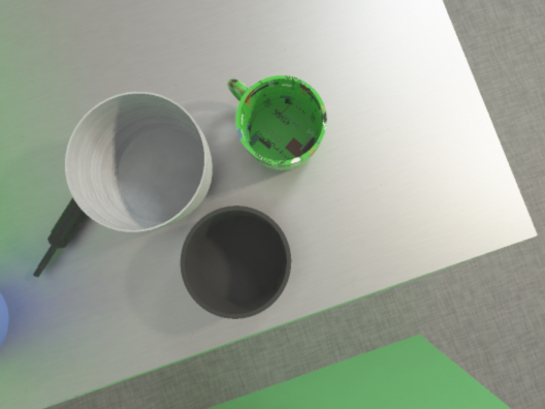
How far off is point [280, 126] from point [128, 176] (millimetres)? ~170 millimetres
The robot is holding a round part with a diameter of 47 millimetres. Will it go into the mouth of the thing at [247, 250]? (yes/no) yes
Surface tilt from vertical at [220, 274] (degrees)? ~90 degrees
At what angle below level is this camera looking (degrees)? ~86 degrees
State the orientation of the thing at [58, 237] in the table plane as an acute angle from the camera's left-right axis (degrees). ~60 degrees
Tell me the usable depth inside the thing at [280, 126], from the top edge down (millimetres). ~71 millimetres
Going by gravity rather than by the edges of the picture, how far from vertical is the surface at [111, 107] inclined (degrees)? ~3 degrees
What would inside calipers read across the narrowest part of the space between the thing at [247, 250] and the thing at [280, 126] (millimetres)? ~43 millimetres
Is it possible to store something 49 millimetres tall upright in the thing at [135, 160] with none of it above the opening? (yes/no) yes
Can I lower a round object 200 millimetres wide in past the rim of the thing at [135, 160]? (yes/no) no
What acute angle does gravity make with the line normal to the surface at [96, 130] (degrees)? ~85 degrees
